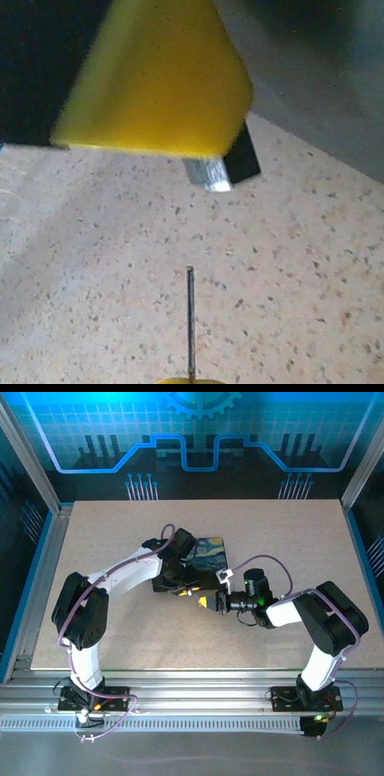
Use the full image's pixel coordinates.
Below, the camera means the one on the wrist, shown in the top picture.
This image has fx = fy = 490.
Depth-wise, which is further back, the table at pixel 349,295 or the padlock at pixel 217,167?
Answer: table
How much farther than pixel 383,279 is pixel 97,325 from the camera (cm)? Number only.
Answer: 10.8
Please determine whether pixel 40,161 is closer to the camera than pixel 104,237. Yes or no?
Answer: no
how about pixel 190,238, is it farther than 30 cm from the camera
Yes or no?
Answer: no
How far into the scene is pixel 169,77, counting from the camera (cm)? Number only.
Answer: 7.7
